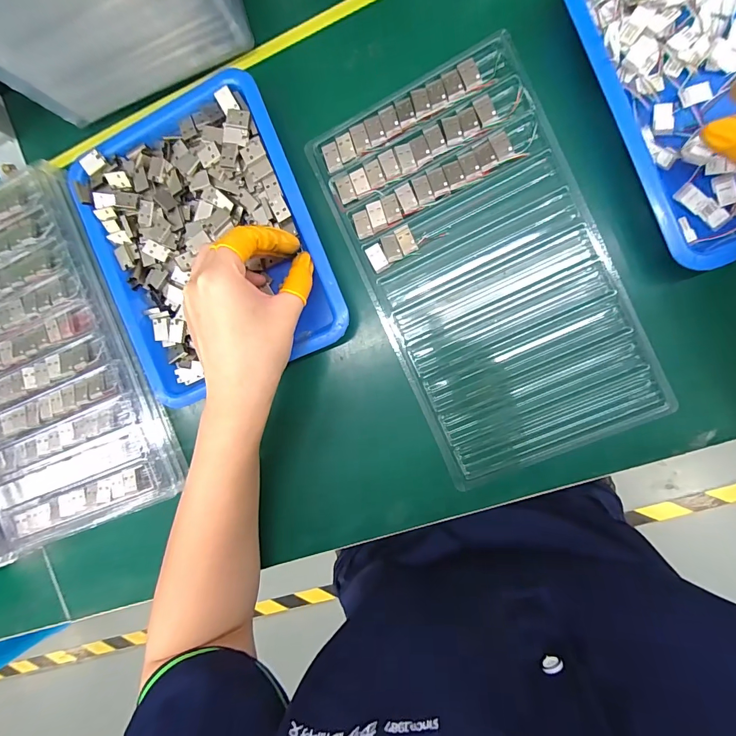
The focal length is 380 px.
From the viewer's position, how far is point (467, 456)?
0.962ft

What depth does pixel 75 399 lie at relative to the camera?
0.32 m

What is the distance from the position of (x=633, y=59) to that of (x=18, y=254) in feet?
1.57

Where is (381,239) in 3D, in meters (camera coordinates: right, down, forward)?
(0.010, -0.098, 0.289)

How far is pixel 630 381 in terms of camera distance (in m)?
0.27

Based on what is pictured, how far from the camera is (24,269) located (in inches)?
12.50

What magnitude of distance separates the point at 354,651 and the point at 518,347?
0.24 metres

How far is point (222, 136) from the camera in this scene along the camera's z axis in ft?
0.94

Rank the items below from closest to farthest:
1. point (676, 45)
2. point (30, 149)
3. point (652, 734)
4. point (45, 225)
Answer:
point (652, 734)
point (676, 45)
point (45, 225)
point (30, 149)

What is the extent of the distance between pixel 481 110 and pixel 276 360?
8.95 inches

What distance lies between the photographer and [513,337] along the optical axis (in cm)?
29.2

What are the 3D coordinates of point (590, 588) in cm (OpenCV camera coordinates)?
(14.8, 14.7, 25.5)

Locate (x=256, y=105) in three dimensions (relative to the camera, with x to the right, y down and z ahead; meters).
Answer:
(-0.081, -0.192, 0.279)

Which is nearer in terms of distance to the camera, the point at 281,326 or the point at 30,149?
the point at 281,326

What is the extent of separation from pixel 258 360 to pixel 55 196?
246 mm

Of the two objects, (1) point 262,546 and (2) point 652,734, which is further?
(1) point 262,546

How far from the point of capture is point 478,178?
27.5 centimetres

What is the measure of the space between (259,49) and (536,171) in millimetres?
221

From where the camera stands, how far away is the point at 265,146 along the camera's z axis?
280mm

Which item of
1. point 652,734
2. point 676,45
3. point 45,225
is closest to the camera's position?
point 652,734

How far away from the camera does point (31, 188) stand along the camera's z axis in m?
0.31

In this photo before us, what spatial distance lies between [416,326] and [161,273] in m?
0.21
